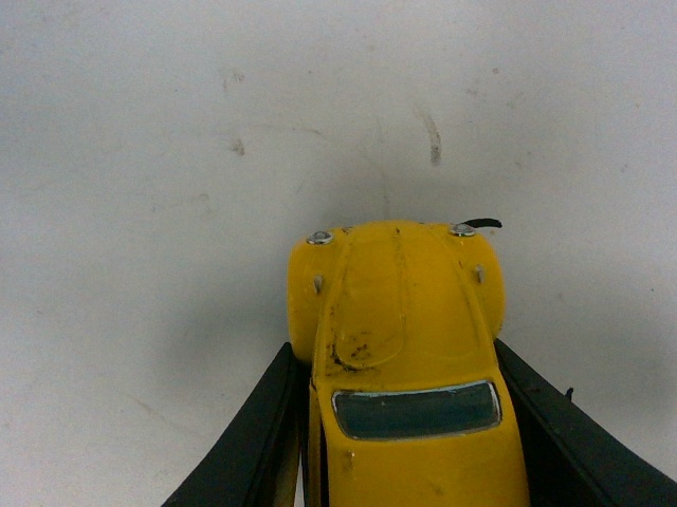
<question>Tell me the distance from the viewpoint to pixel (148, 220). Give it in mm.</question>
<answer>About 105 mm.</answer>
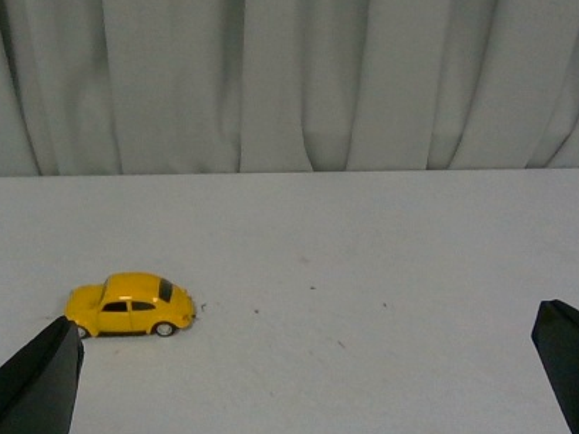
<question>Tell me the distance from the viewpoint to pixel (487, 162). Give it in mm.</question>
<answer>About 681 mm.</answer>
